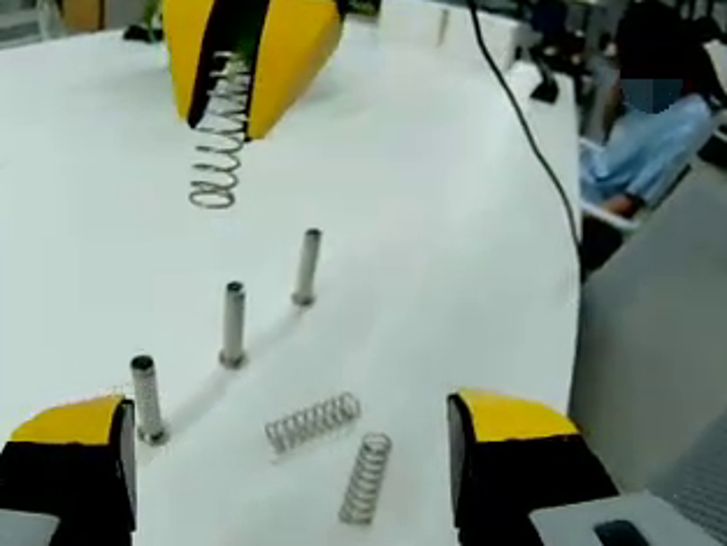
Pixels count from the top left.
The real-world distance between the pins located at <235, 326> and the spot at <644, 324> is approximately 30 cm.
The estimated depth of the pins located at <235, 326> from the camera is 28 cm.
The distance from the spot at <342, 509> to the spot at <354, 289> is 19 cm.
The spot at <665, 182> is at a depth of 97 cm.
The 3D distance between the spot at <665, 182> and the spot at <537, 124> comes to 37 cm.
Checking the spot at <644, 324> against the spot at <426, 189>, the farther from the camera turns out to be the spot at <426, 189>.
